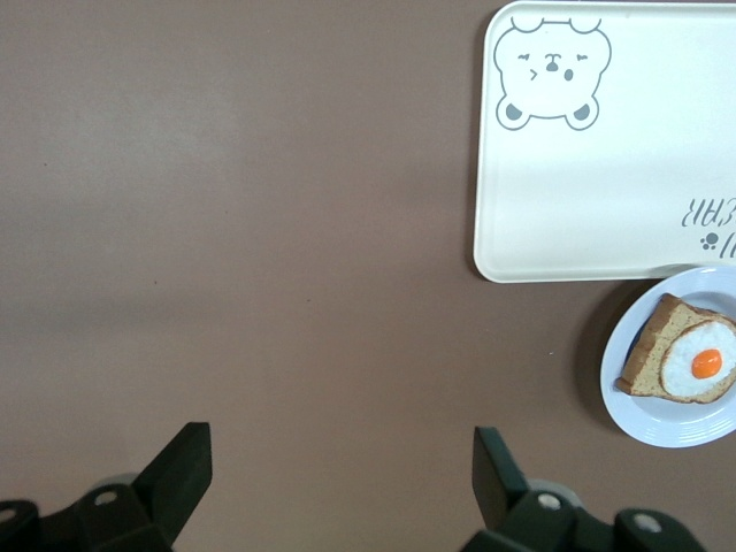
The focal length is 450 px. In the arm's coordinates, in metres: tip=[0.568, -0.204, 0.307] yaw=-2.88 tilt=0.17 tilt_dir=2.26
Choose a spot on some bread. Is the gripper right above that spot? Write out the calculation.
Bread: pixel (675, 319)
Spot straight below the gripper: (340, 271)
Error right in the picture ≈ 0.343 m
Error up in the picture ≈ -0.054 m
Picture right, in the arm's axes = (cos(yaw), sin(yaw)) = (cos(-2.88), sin(-2.88)) = (-0.966, -0.259)
Picture up, in the arm's axes = (-sin(yaw), cos(yaw)) = (0.259, -0.966)
Move = error right × picture right + error up × picture up = 0.343 × (-0.966, -0.259) + (-0.054) × (0.259, -0.966) = (-0.345, -0.037) m
Goal = tip + move = (0.568, -0.204) + (-0.345, -0.037) = (0.223, -0.241) m
Distance to move = √((-0.345)² + (-0.037)²) = 0.347 m
Lined up (within 0.02 m)? 0.347 ≥ 0.02, so no
